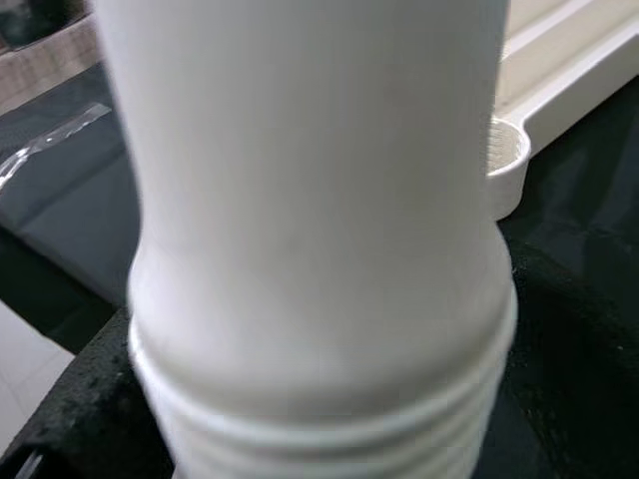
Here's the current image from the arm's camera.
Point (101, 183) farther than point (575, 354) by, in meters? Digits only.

0.268

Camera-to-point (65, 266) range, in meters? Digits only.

0.273

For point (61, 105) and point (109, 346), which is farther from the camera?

point (61, 105)

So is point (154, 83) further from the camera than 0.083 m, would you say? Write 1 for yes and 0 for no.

0

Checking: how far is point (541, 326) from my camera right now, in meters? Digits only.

0.069

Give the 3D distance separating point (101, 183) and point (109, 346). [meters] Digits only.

0.310

